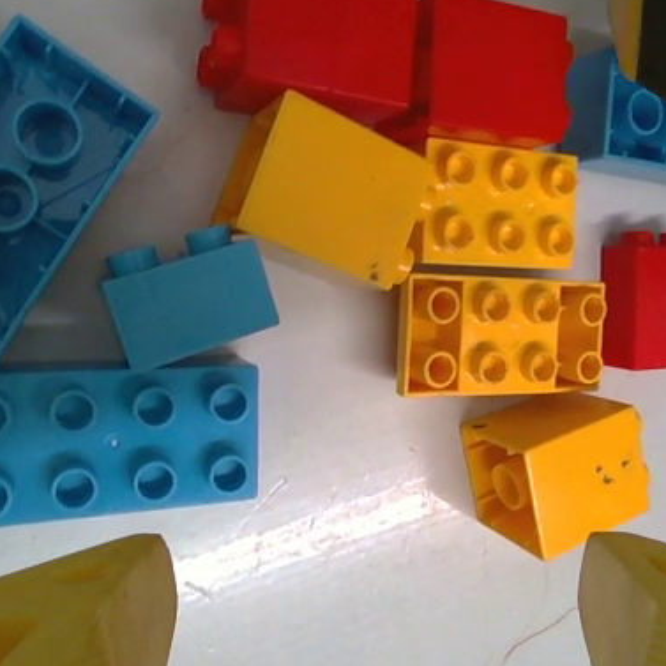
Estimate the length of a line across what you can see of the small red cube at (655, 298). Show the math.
True size ~ 4.1 cm
Edges: (655, 235), (655, 368)
Size in pixels = 368 - 235 = 133 px
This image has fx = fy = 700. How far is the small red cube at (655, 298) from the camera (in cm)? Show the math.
Depth = focal length * true size / size in pixels = 700 * 4.1 / 133 = 21.6 cm
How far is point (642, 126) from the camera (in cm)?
20.1
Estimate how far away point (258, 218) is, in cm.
14.5
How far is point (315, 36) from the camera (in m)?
0.148
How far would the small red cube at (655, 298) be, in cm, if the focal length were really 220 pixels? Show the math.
Depth = focal length * true size / size in pixels = 220 * 4.1 / 133 = 6.8 cm
